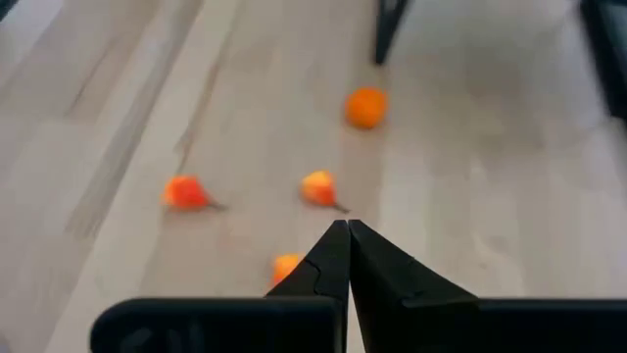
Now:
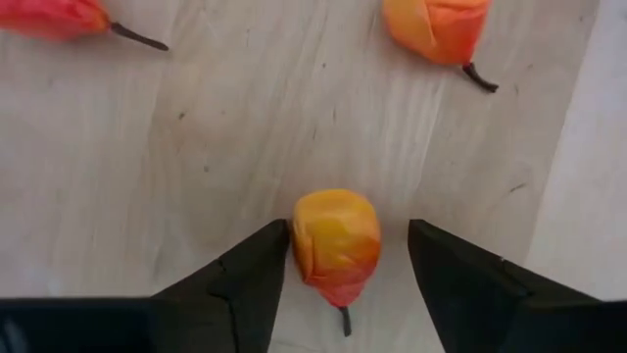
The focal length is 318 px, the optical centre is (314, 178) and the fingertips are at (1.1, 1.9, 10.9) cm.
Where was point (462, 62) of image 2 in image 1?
[332, 203]
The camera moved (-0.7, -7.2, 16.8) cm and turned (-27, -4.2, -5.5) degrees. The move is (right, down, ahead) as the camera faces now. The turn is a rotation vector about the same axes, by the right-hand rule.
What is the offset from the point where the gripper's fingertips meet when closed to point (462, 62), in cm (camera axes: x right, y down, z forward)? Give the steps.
In image 1: (332, 203)
Lens distortion: small
With the camera's turn undone = (332, 203) rotated by (27, 4.2, 5.5) degrees = (363, 49)
Shift in x = 363 - 462 = -99 px
Pixels from centre = 363 - 314 = 49 px
Depth = (focal length · move right - pixels from centre · move ahead) / shift = (318 · (-0.7) - 49 · 16.8) / (-99) = (-222.6 - 823.2) / (-99) = -1045.8 / (-99) = 10.6 cm
Right of the camera = (x - centre x) · depth / focal length = (462 - 314) · 10.6 / 318 = 4.9 cm
Down from the camera = (y - centre y) · depth / focal length = (62 - 178) · 10.6 / 318 = -3.9 cm
Offset = (right, down, depth) - fingertips = (4.9, -3.9, 10.6) - (1.1, 1.9, 10.9) = (3.8, -5.8, -0.3) cm
Is that point where the fingertips would close? no
